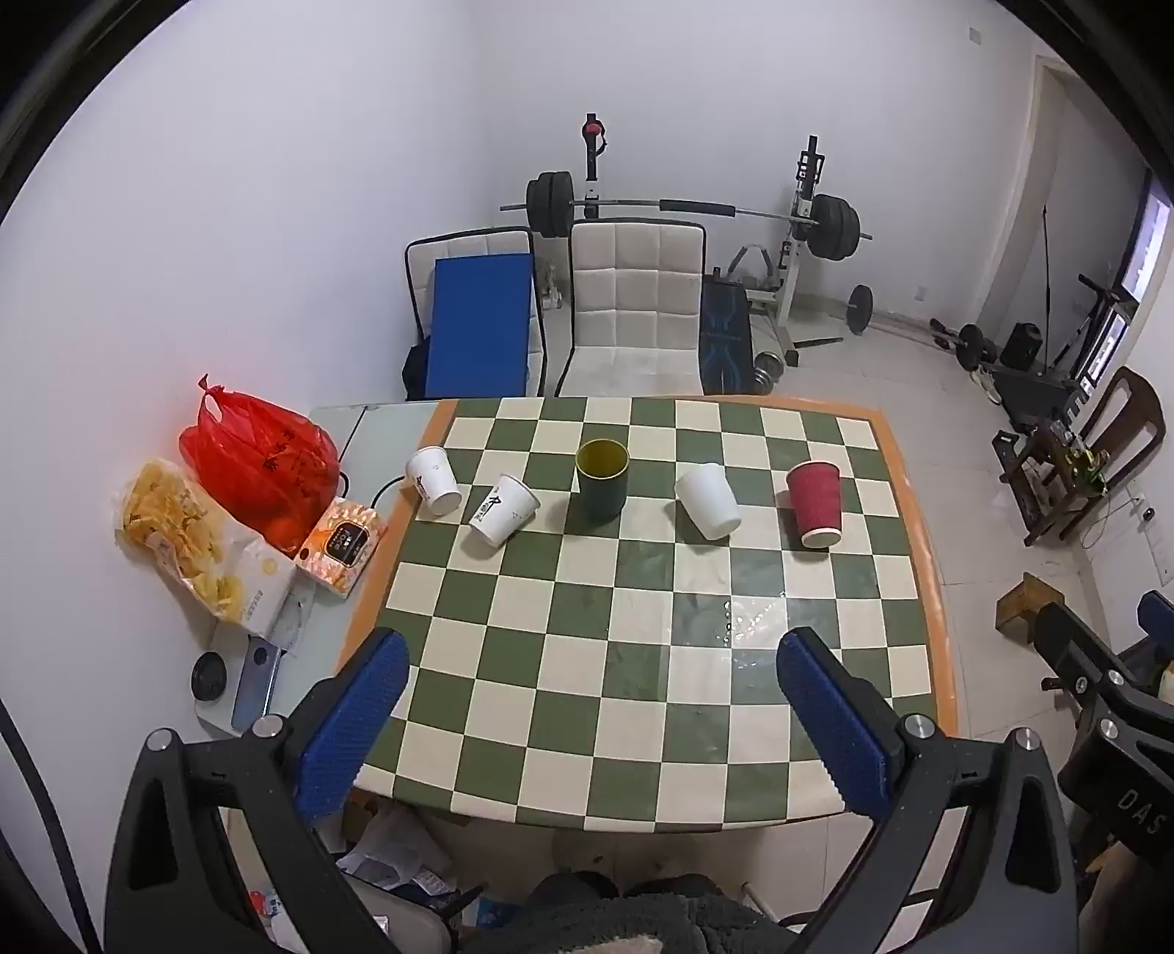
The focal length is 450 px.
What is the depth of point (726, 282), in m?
1.999
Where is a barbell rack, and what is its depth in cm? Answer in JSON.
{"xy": [697, 207], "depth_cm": 161.3}
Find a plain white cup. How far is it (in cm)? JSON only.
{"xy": [709, 501], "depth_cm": 58.5}
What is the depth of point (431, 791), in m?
0.428
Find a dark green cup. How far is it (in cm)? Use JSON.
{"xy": [602, 479], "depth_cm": 56.8}
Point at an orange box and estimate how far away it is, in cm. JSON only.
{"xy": [342, 545], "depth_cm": 57.6}
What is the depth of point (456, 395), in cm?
119.9
